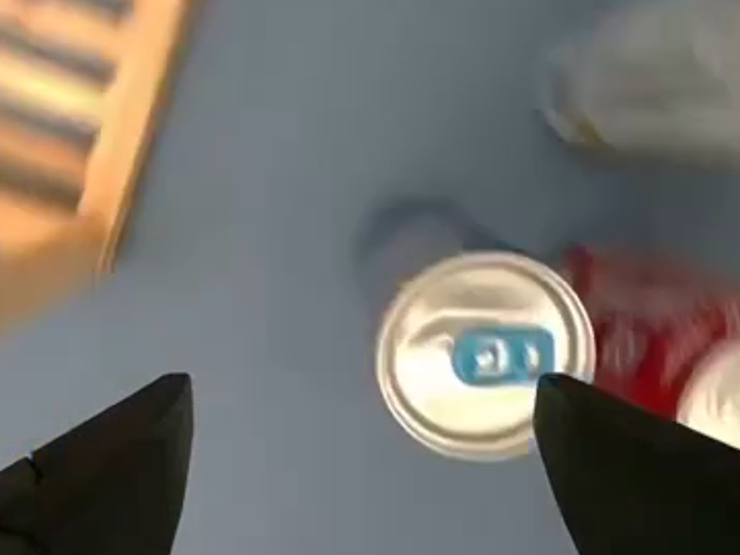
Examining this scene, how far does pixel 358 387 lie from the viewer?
0.299 meters

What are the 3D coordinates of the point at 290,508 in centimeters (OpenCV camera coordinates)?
(-3.8, 10.8, 30.7)

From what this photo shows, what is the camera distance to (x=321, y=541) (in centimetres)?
31.1

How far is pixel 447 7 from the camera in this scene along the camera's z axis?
27.2 cm

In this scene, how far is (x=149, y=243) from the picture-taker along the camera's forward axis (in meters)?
0.280

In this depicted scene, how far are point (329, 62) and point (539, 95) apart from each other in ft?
0.285

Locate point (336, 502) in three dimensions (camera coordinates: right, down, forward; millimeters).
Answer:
(-16, 105, 308)

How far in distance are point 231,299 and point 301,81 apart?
97 millimetres

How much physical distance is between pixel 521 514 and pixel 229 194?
0.650ft

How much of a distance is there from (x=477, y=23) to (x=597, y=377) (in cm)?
14.8

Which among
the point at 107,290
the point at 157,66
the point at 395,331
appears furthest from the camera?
the point at 107,290

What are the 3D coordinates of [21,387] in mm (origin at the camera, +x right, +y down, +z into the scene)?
(-159, 50, 287)

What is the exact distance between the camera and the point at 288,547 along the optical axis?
0.311 metres

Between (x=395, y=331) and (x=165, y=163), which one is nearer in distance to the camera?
(x=395, y=331)

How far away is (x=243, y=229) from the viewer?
0.282m

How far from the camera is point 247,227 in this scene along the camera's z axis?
282 millimetres

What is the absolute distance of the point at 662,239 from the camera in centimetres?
29.4

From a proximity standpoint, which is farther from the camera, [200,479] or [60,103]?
[200,479]

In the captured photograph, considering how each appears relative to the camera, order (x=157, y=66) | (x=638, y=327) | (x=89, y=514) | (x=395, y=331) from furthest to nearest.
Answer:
(x=157, y=66) → (x=638, y=327) → (x=395, y=331) → (x=89, y=514)

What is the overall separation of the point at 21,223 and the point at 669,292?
23.1 centimetres

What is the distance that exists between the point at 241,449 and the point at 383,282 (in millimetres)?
100

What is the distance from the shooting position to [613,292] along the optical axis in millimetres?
237

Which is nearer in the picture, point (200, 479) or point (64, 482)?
point (64, 482)
